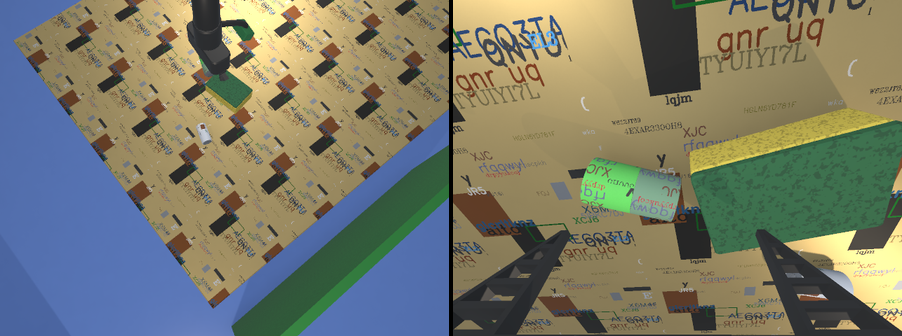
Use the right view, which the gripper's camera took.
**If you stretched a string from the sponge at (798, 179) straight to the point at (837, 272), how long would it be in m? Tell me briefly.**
distance from the sponge at (798, 179) to the point at (837, 272) is roughly 0.160 metres

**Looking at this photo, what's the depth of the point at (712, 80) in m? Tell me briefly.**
In camera coordinates, the point at (712, 80) has a depth of 0.114 metres.

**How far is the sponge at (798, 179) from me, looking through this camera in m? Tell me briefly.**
From the viewpoint of this photo, the sponge at (798, 179) is 0.103 metres away.

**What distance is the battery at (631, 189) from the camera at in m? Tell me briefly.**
The battery at (631, 189) has a depth from the camera of 0.118 metres.

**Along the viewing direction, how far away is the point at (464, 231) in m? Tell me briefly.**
The camera sees the point at (464, 231) at a depth of 0.185 metres.

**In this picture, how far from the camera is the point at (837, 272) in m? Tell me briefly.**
The point at (837, 272) has a depth from the camera of 0.188 metres.

